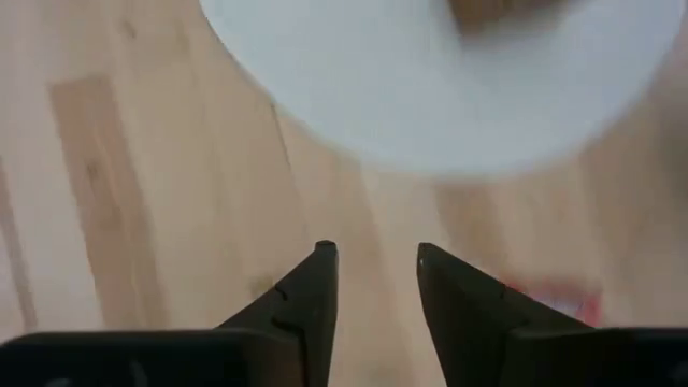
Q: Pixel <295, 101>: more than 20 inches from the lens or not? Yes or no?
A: no
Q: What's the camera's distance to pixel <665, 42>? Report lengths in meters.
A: About 0.248 meters from the camera.
